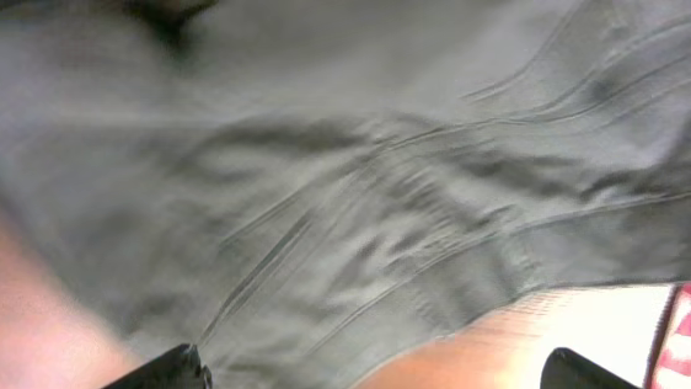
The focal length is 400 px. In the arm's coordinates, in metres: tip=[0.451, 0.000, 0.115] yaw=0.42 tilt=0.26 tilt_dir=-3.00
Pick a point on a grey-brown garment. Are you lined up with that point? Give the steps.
Grey-brown garment: pixel (298, 180)
Where the gripper would land: (434, 202)
Error right in the picture ≈ -0.080 m
Error up in the picture ≈ 0.006 m
Picture right, in the arm's axes = (cos(yaw), sin(yaw)) = (cos(0.42), sin(0.42)) = (0.913, 0.408)
Picture up, in the arm's axes = (-sin(yaw), cos(yaw)) = (-0.408, 0.913)
Move = error right × picture right + error up × picture up = -0.080 × (0.913, 0.408) + 0.006 × (-0.408, 0.913) = (-0.075, -0.027) m
Goal = tip + move = (0.451, 0.000) + (-0.075, -0.027) = (0.376, -0.027) m
Distance to move = √((-0.075)² + (-0.027)²) = 0.080 m
Lined up (within 0.02 m)? 0.080 ≥ 0.02, so no
